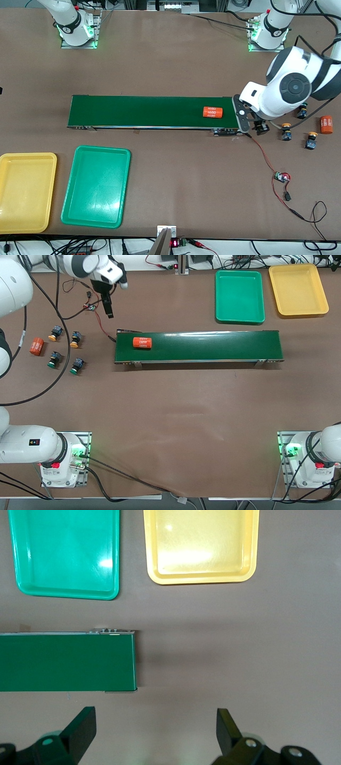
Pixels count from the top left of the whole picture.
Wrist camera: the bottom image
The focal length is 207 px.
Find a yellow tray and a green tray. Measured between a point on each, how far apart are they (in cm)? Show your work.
Yellow tray: at (202, 544), depth ~ 51.0 cm
Green tray: at (66, 553), depth ~ 51.3 cm
Offset across the image ~ 34.1 cm
Depth offset = 51.3 - 51.0 = 0.3 cm
Distance = sqrt(offset across the image**2 + depth offset**2) = sqrt(34.1**2 + 0.3**2) = 34.1 cm
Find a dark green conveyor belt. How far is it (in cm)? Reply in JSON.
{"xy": [66, 661], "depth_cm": 50.7}
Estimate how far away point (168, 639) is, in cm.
56.7
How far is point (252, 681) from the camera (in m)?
0.598
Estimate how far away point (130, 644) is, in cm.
50.1
